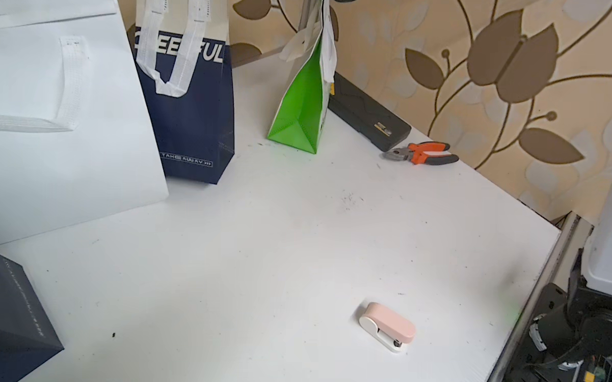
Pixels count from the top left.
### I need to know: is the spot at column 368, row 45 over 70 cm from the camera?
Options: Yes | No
Yes

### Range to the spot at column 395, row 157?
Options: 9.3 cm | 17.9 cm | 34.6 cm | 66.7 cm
66.7 cm

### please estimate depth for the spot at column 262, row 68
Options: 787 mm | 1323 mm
787 mm

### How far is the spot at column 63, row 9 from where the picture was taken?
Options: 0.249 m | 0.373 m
0.373 m

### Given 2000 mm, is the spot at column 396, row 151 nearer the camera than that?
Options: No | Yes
Yes

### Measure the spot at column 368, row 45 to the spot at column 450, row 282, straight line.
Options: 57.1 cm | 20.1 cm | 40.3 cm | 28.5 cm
57.1 cm

